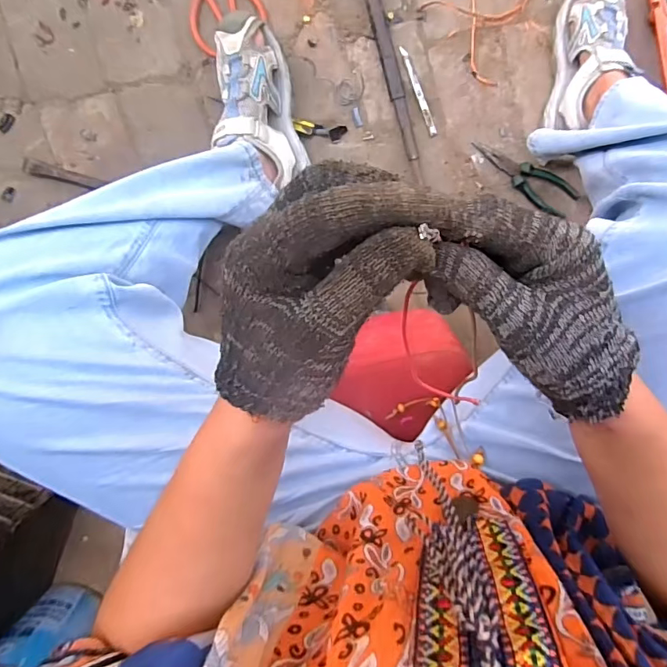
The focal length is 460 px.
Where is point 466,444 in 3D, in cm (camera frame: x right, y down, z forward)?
(13.4, 10.7, 45.6)

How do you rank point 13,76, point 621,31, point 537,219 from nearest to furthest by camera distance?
1. point 537,219
2. point 621,31
3. point 13,76

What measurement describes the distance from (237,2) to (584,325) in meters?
0.711

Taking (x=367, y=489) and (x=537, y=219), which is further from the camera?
(x=367, y=489)

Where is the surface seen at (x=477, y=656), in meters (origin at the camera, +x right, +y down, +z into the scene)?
(0.072, 0.156, 0.236)

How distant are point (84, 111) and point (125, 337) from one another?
50.6 cm

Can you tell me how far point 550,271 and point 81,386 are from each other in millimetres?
329

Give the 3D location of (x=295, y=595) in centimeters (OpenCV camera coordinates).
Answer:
(-2.2, 17.5, 33.9)

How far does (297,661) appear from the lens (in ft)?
0.956

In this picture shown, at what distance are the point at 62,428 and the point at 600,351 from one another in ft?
1.178

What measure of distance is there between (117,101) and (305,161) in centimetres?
29.8

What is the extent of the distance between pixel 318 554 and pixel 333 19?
0.703 metres

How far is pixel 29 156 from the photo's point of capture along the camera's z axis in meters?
0.732

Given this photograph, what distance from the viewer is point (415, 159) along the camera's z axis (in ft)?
2.237

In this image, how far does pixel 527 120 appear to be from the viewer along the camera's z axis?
669 millimetres

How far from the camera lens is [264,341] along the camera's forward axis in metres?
0.204

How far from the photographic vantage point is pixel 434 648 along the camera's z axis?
0.252 meters

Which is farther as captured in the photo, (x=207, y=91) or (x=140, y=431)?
(x=207, y=91)

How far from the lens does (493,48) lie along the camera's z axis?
64.7 centimetres

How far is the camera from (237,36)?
0.590m

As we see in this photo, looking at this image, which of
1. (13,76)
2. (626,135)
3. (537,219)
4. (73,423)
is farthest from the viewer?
(13,76)

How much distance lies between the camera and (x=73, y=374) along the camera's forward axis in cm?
36.2

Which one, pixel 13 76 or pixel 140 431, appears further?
pixel 13 76
